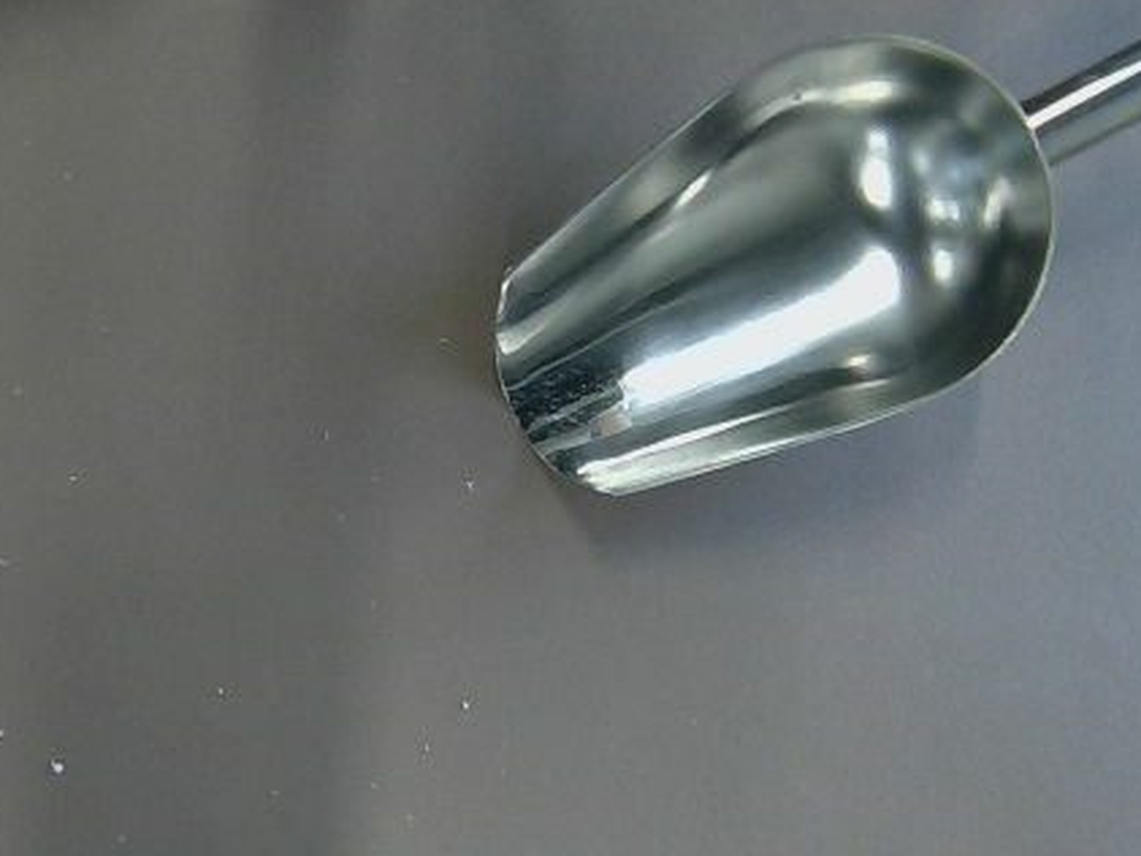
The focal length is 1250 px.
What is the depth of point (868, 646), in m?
0.35
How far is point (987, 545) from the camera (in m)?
0.35
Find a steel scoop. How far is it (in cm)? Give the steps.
Position in the image: (833, 242)
Opposite edges: (874, 39), (974, 371)
Size in the image = √((974 - 874)² + (371 - 39)²) = 347 px
Real size ≈ 9.1 cm
Depth = focal length × real size / size in the image = 1250 × 9.1 / 347 = 32.8 cm
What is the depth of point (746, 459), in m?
0.35
